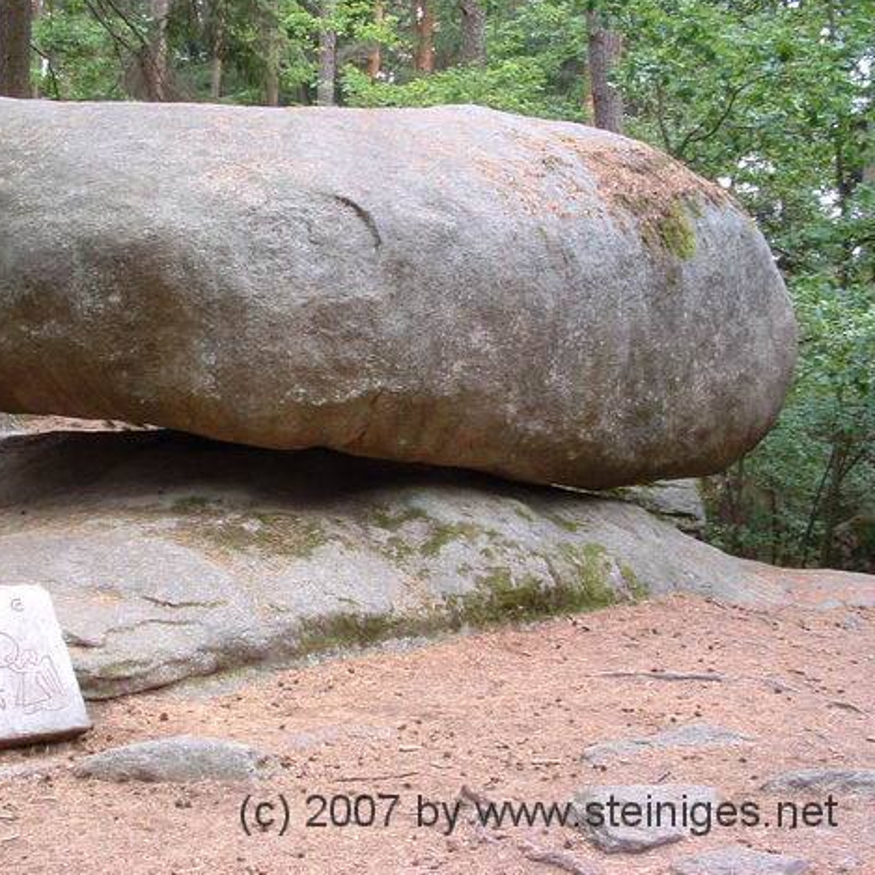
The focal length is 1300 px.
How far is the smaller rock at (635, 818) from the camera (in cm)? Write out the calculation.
Endpoints: (572, 803), (717, 801)
Actual size ≈ 39.2 cm
Size in the image = √((717 - 572)² + (803 - 801)²) = 145 px
Depth = focal length × actual size / size in the image = 1300 × 39.2 / 145 = 351.4 cm
